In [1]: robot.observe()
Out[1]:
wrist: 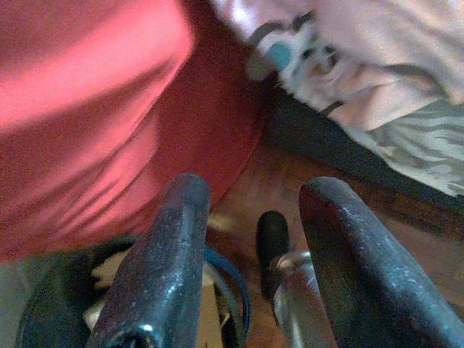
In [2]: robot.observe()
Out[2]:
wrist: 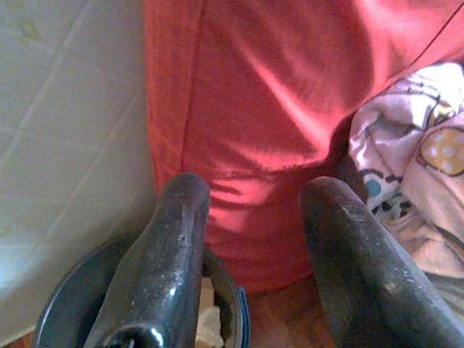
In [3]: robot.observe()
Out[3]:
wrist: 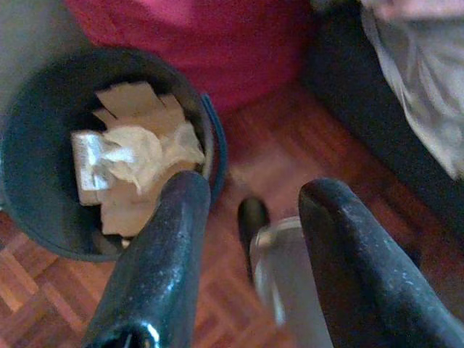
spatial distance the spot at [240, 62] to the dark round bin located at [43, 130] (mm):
347
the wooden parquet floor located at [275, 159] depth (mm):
673
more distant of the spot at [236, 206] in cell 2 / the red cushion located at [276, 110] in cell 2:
spot at [236, 206] in cell 2
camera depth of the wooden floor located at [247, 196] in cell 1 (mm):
684
